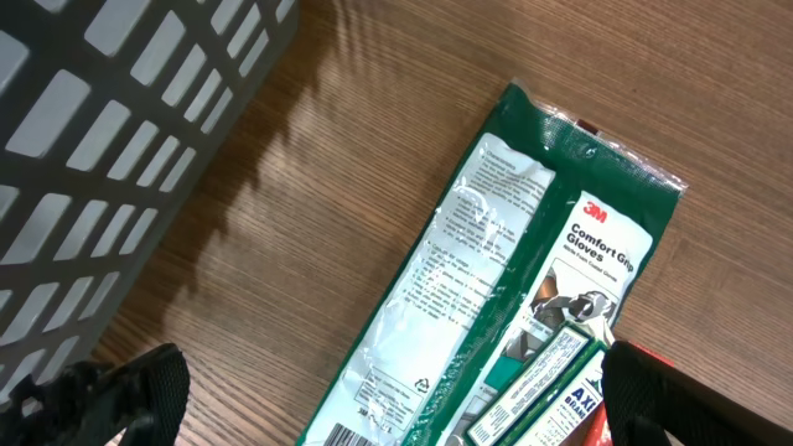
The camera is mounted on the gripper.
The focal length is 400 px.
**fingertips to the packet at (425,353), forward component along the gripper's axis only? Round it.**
10 centimeters

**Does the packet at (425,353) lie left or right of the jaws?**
right

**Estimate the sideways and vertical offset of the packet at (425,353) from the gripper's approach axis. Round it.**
2 centimeters to the right, 10 centimeters down

